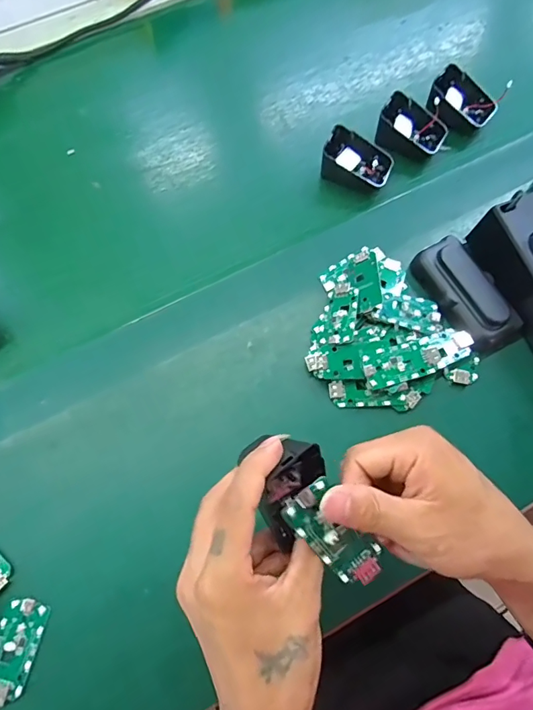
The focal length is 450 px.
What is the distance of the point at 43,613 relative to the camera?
1.089 ft

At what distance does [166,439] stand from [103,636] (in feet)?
0.479

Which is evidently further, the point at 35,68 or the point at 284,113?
the point at 35,68

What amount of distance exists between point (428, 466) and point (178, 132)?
446 mm

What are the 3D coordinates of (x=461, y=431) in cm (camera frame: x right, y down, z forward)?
(16.3, 6.4, 37.5)

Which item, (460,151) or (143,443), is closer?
(143,443)

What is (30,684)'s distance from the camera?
318 mm

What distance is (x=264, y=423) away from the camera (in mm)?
377

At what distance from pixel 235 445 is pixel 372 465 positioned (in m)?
0.143

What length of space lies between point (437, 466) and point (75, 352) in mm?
329

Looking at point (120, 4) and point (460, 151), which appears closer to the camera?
point (460, 151)

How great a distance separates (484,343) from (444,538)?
0.209 m

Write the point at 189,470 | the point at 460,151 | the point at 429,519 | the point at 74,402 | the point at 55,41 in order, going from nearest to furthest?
the point at 429,519, the point at 189,470, the point at 74,402, the point at 460,151, the point at 55,41

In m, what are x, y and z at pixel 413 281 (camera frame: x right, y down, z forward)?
(0.136, -0.068, 0.415)

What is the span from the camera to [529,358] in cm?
39.6

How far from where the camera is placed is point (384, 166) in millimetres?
459

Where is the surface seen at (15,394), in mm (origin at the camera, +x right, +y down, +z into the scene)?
(-224, 35, 400)

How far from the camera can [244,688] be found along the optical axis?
0.216 meters

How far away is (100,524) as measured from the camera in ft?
1.119

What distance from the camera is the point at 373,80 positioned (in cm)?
52.6

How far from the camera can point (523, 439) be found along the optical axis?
14.52 inches

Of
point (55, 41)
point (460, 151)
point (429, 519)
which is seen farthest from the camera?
point (55, 41)

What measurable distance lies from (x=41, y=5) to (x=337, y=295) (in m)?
0.595
